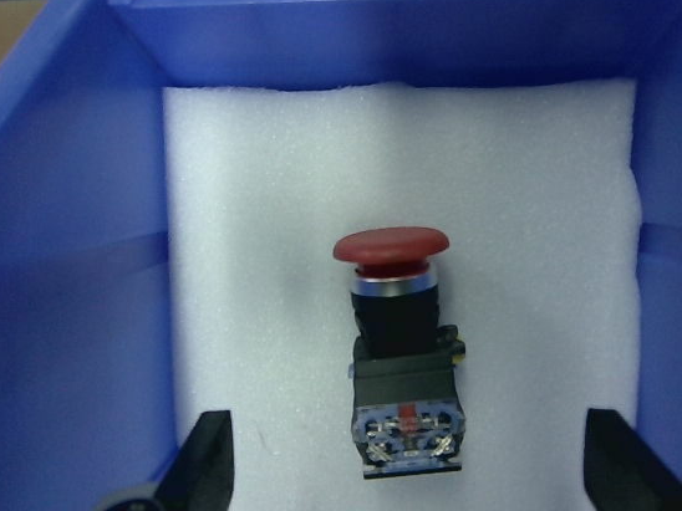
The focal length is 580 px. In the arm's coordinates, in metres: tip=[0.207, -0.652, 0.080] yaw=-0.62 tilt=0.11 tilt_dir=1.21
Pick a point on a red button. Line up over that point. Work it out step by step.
Red button: at (397, 348)
Spot straight below the gripper: (410, 392)
Offset right in the image ≈ -0.004 m
Offset up in the image ≈ 0.014 m
Image right, in the arm's axes = (cos(yaw), sin(yaw)) = (cos(-0.62), sin(-0.62)) = (0.814, -0.581)
Image up, in the arm's axes = (-sin(yaw), cos(yaw)) = (0.581, 0.814)
Move = offset right × image right + offset up × image up = -0.004 × (0.814, -0.581) + 0.014 × (0.581, 0.814) = (0.005, 0.014) m
New position = tip + move = (0.207, -0.652) + (0.005, 0.014) = (0.212, -0.638) m
Length of the move = √(0.005² + 0.014²) = 0.015 m
Already lined up (within 0.02 m)? 0.015 < 0.02, so yes
